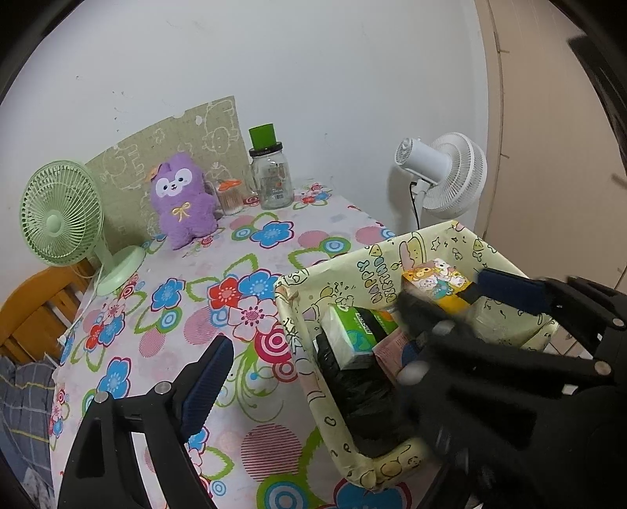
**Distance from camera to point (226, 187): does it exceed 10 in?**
Yes

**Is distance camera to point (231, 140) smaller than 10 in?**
No

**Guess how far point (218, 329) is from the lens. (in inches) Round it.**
11 in

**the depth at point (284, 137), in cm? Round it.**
57 cm

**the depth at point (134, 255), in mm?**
461 mm

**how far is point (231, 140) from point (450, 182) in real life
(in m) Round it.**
0.61 m

